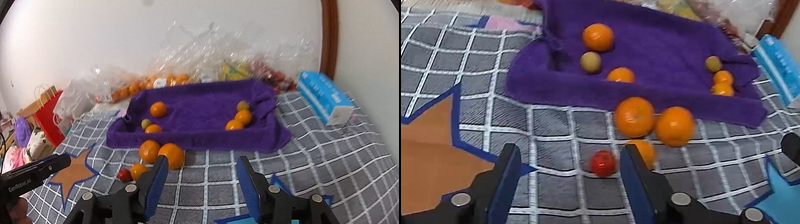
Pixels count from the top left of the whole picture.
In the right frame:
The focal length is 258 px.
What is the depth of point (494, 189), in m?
0.081
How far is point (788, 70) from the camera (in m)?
0.367
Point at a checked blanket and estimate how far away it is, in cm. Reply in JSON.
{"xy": [415, 53], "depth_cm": 27.3}
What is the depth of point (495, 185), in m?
0.083
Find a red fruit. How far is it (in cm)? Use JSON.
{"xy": [602, 163], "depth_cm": 21.5}
